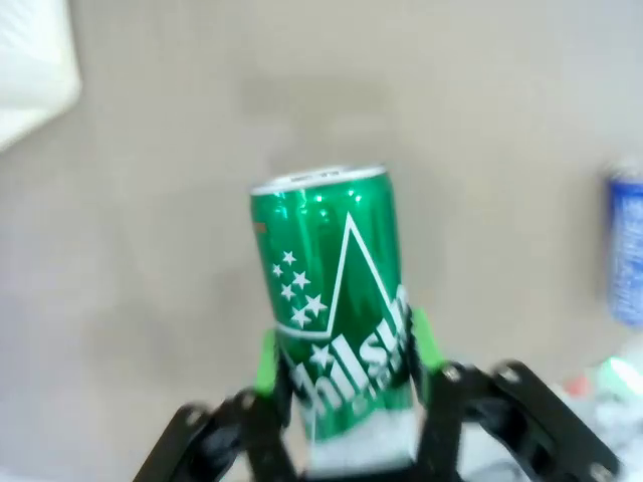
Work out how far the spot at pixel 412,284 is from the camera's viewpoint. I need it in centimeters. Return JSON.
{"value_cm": 24.3}
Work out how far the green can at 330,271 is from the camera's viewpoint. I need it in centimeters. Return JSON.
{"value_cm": 11.1}
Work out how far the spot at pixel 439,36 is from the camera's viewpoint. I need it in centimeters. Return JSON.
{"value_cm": 18.6}
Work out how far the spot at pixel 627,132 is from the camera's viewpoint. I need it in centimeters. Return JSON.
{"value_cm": 21.7}
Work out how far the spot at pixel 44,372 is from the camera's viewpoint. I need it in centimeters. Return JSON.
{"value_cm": 24.2}
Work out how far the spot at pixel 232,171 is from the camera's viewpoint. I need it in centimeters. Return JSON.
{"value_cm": 20.5}
